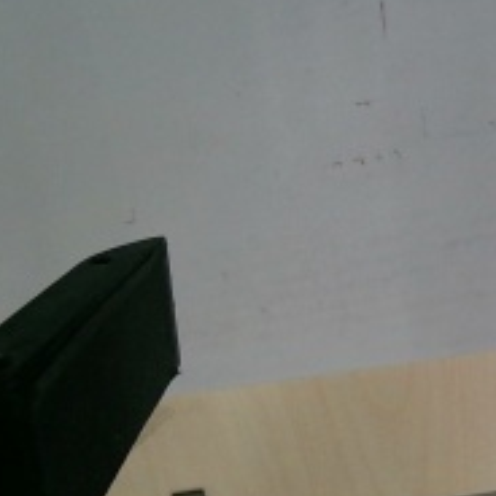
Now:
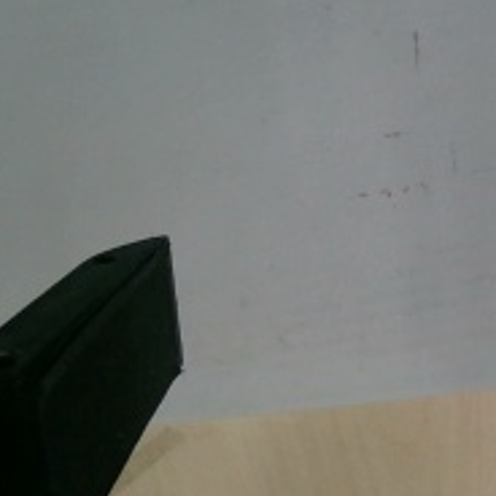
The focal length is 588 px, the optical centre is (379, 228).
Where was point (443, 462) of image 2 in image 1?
[429, 428]
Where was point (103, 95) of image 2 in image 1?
[79, 73]
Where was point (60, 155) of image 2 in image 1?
[39, 133]
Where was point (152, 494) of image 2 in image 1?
[144, 470]
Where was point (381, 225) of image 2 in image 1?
[356, 193]
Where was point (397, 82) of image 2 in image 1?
[366, 51]
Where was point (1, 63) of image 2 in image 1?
out of view
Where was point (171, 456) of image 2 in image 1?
[161, 432]
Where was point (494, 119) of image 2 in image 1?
[462, 85]
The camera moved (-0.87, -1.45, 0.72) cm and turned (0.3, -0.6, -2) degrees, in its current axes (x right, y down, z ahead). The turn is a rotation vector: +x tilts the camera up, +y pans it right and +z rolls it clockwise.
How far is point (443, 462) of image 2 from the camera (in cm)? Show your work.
Match in image 1: (429, 428)
Lens distortion: small
Corrected for the turn = (429, 428) rotated by (-0.3, 0.6, 2) degrees = (428, 433)
Shift in y = 433 - 462 = -29 px
Pixels from centre = 433 - 228 = 205 px
Depth = (focal length · move down - pixels from centre · move ahead) / shift = (588 · (-1.45) - 205 · 0.72) / (-29) = (-852.6 - 147.6) / (-29) = -1000.2 / (-29) = 34.5 cm
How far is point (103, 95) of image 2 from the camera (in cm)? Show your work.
Match in image 1: (79, 73)
Lens distortion: small
Corrected for the turn = (79, 73) rotated by (-0.3, 0.6, 2) degrees = (93, 67)
Shift in y = 67 - 95 = -28 px
Pixels from centre = 67 - 228 = -161 px
Depth = (focal length · move down - pixels from centre · move ahead) / shift = (588 · (-1.45) - (-161) · 0.72) / (-28) = (-852.6 - (-115.92)) / (-28) = -736.68 / (-28) = 26.3 cm
